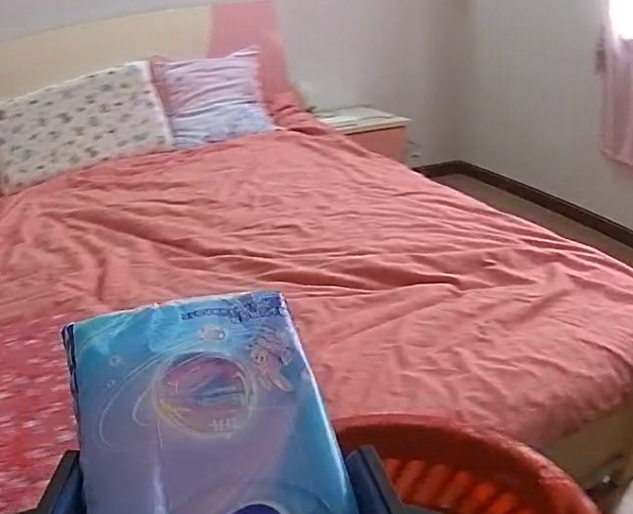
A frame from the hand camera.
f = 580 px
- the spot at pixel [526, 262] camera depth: 1149mm
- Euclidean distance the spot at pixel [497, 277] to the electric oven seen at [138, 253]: can't see any electric oven
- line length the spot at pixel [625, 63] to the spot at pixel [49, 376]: 2388mm
